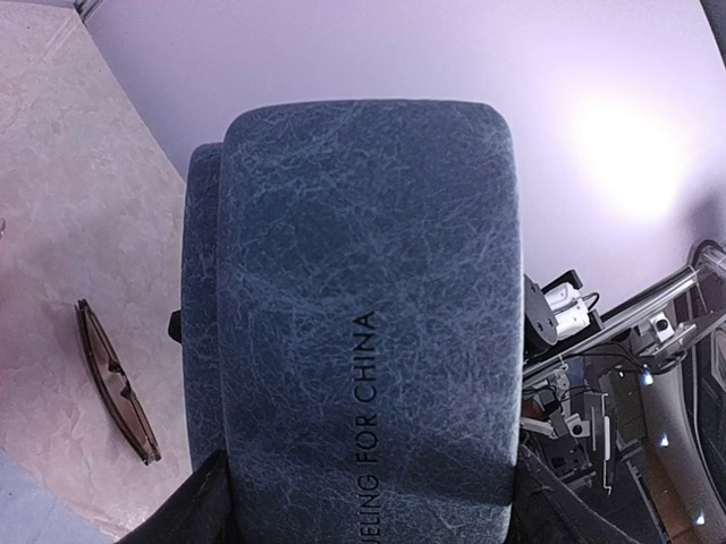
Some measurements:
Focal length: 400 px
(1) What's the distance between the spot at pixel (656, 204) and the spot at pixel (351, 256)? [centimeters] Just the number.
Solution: 72.9
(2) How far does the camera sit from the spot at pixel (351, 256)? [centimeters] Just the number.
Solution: 8.0
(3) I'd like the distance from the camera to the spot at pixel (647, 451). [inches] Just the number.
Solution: 138.5
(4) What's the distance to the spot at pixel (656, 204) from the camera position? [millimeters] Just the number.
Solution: 575
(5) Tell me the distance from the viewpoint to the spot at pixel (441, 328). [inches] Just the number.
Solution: 3.1
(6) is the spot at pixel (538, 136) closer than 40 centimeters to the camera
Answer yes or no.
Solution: No.
